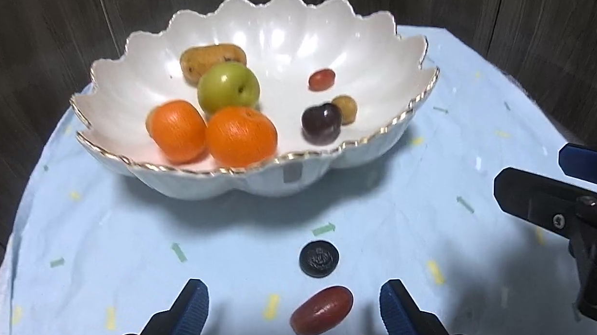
**In a coordinate system for this image where y increases upward, would the red grape at x=321, y=316 get a lower y value than the green apple?**
Yes

**If I'm facing the camera, should I look to my left or right of the green apple to find the red grape at x=321, y=316?**
Left

**Which statement about distance from the camera is false: the red grape at x=321, y=316 is nearer or the green apple is nearer?**
The green apple is nearer

**If a divider is placed between the green apple and the dark plum, on which side of it in the image does the green apple end up, left or right?**
Left

**If the items were listed from top to bottom as they appear in the image, would the blueberry come before the green apple?**
No

